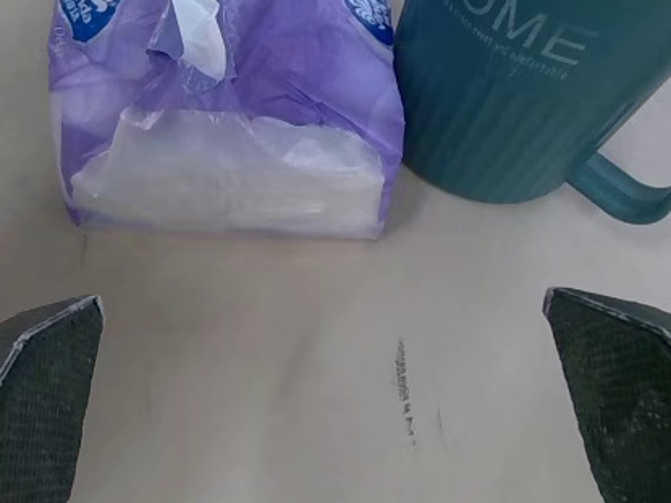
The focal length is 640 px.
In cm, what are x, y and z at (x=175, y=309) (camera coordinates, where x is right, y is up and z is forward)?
(-4.3, -1.6, 17.0)

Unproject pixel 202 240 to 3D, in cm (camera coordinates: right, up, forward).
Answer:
(-3.8, 0.3, 18.0)

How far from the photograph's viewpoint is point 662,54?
0.15m

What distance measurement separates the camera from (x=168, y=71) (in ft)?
0.51

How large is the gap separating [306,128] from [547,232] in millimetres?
87

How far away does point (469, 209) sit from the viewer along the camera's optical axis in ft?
0.67

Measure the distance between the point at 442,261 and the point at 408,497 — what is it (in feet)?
0.22

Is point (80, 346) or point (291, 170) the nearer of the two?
point (80, 346)

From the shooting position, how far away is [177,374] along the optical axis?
0.16m

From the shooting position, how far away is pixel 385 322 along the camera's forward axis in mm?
181

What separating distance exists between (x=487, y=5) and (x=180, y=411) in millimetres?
121

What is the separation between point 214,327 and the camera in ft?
0.56

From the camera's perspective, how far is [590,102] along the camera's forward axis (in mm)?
161

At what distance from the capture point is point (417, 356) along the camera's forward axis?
0.584 ft

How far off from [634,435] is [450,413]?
0.304ft

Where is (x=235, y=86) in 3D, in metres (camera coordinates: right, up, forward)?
(-0.025, 0.042, 0.159)

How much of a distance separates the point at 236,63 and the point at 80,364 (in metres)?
0.10

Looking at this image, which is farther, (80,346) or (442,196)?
(442,196)

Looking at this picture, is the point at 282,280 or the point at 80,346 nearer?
the point at 80,346

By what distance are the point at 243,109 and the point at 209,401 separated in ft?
0.25

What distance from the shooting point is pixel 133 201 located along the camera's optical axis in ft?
0.55
